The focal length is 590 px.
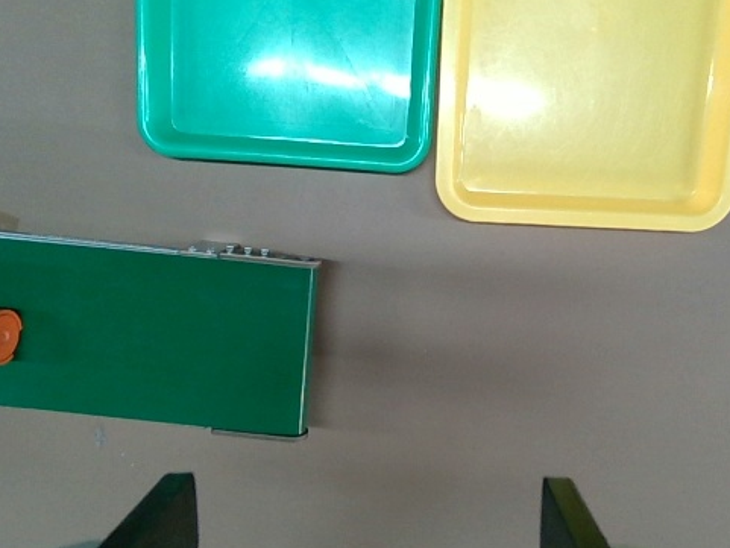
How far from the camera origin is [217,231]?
557mm

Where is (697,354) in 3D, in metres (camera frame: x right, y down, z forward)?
(0.320, 0.077, 0.539)

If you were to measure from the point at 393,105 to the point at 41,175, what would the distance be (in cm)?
33.0

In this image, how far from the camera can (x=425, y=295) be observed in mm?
551

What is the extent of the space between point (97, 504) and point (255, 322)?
0.297m

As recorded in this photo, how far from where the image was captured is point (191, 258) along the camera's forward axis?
1.616 ft

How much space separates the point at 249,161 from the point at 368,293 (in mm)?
161

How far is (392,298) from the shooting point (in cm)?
55.5

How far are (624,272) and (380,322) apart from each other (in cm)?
23.4

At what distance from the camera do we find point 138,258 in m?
0.496

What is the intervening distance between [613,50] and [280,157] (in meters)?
0.306

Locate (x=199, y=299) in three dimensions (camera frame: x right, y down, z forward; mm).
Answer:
(-136, 21, 499)

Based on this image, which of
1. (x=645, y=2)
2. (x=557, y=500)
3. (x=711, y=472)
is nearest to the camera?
(x=557, y=500)

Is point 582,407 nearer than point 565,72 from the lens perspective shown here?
No

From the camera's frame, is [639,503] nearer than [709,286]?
No

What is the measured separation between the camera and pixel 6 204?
22.47 inches

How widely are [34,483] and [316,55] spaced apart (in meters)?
0.514

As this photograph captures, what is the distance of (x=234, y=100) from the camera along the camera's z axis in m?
0.533

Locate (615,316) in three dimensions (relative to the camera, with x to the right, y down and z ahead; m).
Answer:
(0.237, 0.040, 0.539)

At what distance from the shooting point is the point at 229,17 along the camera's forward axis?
52.0 cm

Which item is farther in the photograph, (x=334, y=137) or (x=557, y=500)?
(x=334, y=137)

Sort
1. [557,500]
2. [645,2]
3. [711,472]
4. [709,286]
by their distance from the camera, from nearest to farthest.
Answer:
[557,500] → [645,2] → [709,286] → [711,472]

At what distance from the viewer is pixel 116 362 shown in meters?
0.515
